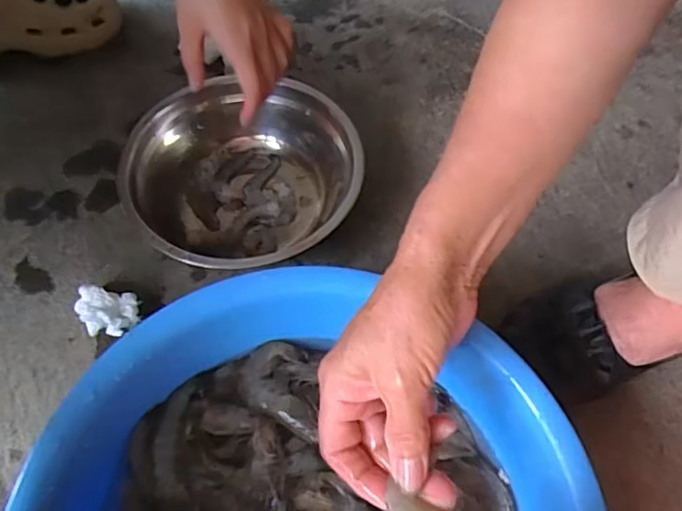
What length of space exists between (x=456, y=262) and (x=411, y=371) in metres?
0.06

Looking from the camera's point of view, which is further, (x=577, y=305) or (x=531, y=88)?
(x=577, y=305)

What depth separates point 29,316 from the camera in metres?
0.51

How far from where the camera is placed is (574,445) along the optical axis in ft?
1.13

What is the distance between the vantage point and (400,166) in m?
0.60

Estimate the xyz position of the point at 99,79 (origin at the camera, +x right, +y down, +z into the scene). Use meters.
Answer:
(-0.274, -0.200, 0.653)

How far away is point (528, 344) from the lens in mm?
469

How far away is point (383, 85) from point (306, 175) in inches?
6.12

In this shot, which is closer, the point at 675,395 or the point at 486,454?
the point at 486,454

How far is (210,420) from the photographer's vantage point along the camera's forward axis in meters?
0.41

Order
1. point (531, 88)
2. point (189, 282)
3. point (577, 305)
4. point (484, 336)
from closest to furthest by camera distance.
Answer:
point (531, 88)
point (484, 336)
point (577, 305)
point (189, 282)

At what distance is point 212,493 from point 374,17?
56.4cm

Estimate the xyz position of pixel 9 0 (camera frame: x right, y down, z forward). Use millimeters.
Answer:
(-348, -268, 605)

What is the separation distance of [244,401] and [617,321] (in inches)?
11.48

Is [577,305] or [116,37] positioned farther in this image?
[116,37]

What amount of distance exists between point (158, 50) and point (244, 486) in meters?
0.51

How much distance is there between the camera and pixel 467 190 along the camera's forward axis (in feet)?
0.98

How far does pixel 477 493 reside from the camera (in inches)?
15.43

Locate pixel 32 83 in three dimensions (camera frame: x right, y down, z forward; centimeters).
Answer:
(-34.7, -19.4, 64.9)

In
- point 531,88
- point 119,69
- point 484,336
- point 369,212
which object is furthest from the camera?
point 119,69

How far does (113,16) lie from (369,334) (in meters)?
0.55

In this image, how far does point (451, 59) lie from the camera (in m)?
0.67

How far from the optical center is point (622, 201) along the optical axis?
0.57 m
